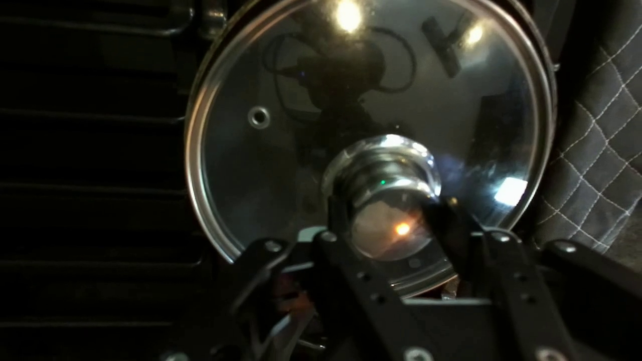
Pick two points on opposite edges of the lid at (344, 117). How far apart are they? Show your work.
Actual span ≈ 18.9 cm
Edges: (186, 137), (551, 93)
Span in the image = √((551 - 186)² + (137 - 93)²) = 368 px
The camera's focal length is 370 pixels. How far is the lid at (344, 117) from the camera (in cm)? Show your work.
Distance from the camera = focal length × actual span / span in the image = 370 × 18.9 / 368 = 19.0 cm
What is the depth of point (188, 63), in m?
0.234
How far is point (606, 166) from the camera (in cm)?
31.3
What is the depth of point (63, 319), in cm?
29.7
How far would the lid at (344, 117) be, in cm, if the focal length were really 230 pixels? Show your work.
Distance from the camera = focal length × actual span / span in the image = 230 × 18.9 / 368 = 11.8 cm
